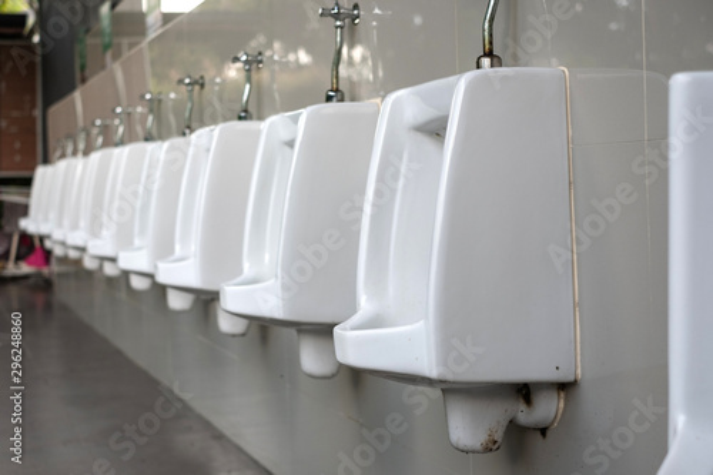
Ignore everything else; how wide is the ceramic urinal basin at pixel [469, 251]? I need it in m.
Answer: 0.34 meters
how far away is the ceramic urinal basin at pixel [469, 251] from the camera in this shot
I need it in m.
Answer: 2.56 meters
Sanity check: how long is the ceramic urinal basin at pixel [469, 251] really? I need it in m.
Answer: 0.62 meters
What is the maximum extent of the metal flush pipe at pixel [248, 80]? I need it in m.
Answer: 0.17 meters
